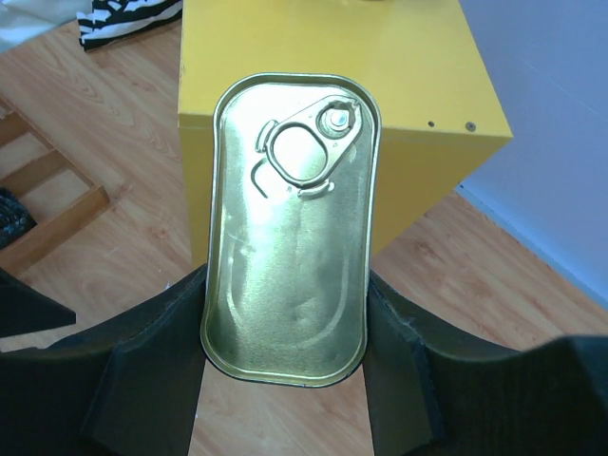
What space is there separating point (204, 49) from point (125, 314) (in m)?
0.201

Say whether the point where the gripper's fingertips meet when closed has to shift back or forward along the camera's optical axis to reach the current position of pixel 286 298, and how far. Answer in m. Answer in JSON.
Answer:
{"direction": "back", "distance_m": 0.032}

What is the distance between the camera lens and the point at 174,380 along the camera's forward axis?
98 millimetres

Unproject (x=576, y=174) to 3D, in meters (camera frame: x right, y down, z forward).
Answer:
(0.434, -0.081, 0.576)

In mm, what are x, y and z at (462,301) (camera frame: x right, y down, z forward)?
(265, 125, 606)

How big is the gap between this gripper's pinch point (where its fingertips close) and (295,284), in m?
0.032

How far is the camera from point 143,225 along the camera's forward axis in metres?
0.536

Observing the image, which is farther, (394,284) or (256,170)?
(394,284)

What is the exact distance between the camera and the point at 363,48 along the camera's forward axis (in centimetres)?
27.6

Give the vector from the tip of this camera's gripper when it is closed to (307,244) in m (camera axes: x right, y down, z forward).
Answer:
(0.008, -0.013, -0.031)

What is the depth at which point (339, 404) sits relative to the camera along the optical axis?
497mm

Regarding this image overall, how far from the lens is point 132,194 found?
1.809ft

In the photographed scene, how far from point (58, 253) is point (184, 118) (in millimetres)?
390

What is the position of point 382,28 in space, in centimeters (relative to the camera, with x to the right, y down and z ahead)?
(6.5, -15.7, 29.2)

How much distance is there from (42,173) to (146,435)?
21.94 inches

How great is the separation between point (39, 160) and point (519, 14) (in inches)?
26.54

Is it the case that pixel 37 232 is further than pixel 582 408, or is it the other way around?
pixel 37 232

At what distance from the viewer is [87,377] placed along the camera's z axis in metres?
0.059

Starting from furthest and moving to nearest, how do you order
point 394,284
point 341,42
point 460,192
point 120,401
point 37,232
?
1. point 460,192
2. point 394,284
3. point 37,232
4. point 341,42
5. point 120,401

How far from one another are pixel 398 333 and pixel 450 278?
58.9 centimetres

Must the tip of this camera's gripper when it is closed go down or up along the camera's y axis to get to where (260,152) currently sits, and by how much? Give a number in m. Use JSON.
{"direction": "up", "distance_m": 0.044}

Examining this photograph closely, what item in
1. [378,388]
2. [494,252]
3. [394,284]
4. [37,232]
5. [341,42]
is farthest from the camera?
[494,252]

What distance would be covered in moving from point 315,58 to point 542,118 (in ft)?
1.516

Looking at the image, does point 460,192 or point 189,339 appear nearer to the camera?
point 189,339

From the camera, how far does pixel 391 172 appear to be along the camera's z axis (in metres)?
0.302

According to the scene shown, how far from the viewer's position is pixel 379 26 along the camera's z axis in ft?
0.960

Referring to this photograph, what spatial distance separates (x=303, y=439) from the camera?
0.470 metres
